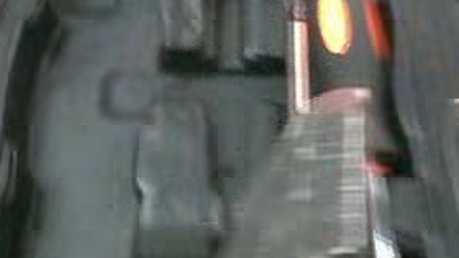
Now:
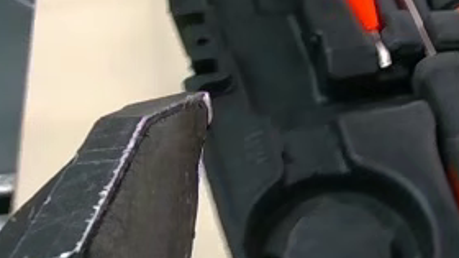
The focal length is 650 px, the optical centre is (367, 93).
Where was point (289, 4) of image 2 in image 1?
[150, 104]
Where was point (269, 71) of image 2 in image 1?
[69, 223]
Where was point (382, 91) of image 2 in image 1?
out of view
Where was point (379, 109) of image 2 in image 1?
out of view
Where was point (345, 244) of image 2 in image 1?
out of view
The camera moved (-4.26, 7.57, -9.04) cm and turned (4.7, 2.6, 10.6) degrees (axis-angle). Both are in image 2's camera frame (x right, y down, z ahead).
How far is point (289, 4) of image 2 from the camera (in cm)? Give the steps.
Same point in image 1: (150, 104)
Lens distortion: small
Without the rotation = (150, 104) rotated by (-4.7, -2.6, -10.6) degrees = (126, 201)
Disparity in y = 201 - 4 = 197 px
Pixels from centre = 201 - 93 = 108 px
Depth = (focal length · move down - pixels from centre · move ahead) / disparity = (650 · 7.57 - 108 · (-9.04)) / 197 = (4920.5 - (-976.32)) / 197 = 5896.82 / 197 = 29.9 cm
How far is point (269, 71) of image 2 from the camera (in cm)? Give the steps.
Same point in image 1: (69, 223)
Lens distortion: small
Without the rotation = (69, 223) rotated by (-4.7, -2.6, -10.6) degrees = (61, 341)
Disparity in y = 341 - 71 = 270 px
Pixels from centre = 341 - 93 = 248 px
Depth = (focal length · move down - pixels from centre · move ahead) / disparity = (650 · 7.57 - 248 · (-9.04)) / 270 = (4920.5 - (-2241.92)) / 270 = 7162.42 / 270 = 26.5 cm
